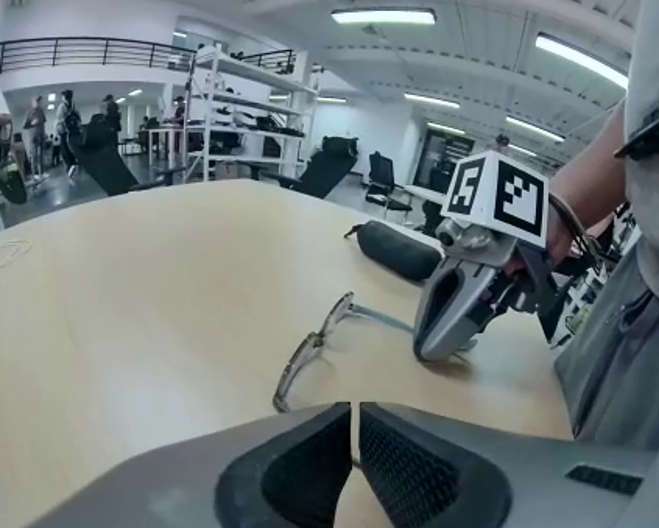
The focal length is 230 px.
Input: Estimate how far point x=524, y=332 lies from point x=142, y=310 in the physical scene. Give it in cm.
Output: ~48.4 cm
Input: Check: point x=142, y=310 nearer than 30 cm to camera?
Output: yes
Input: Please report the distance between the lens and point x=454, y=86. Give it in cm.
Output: ~382.8 cm
